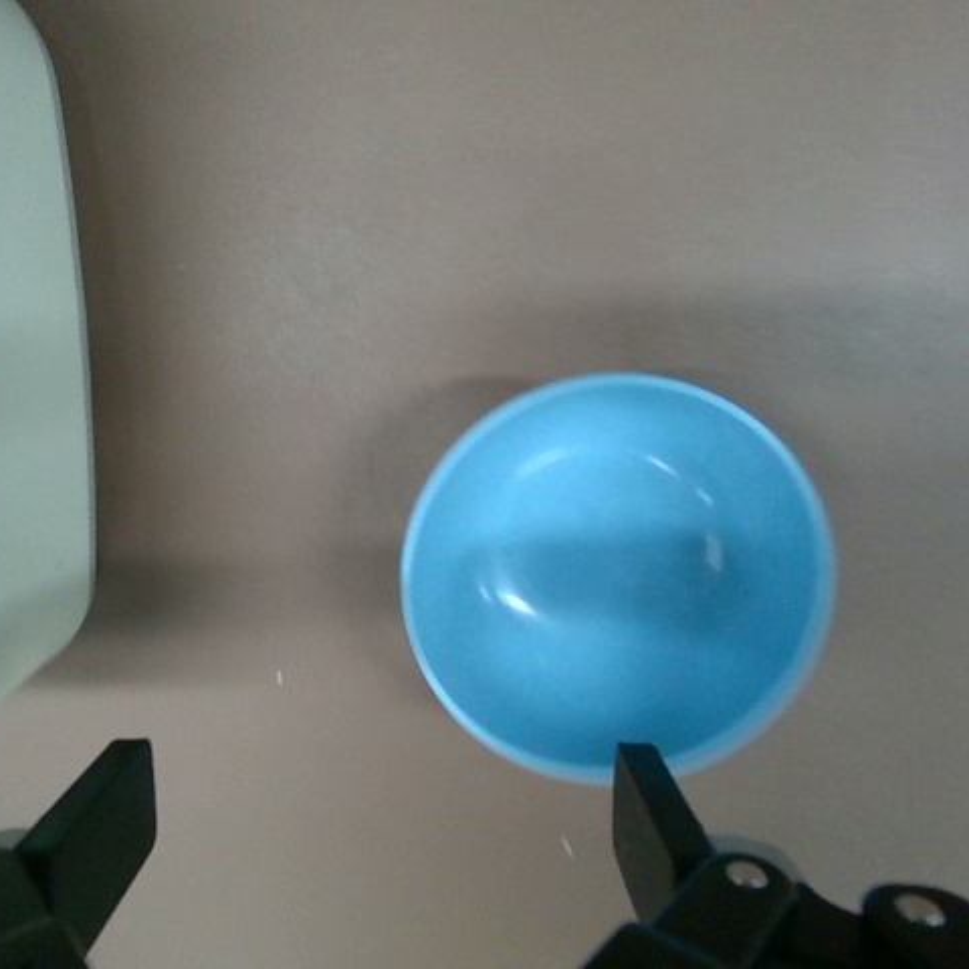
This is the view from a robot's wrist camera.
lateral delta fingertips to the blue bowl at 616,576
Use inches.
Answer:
right: 3.1
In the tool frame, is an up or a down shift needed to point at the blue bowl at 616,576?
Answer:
up
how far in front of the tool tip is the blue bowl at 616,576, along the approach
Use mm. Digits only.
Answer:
124
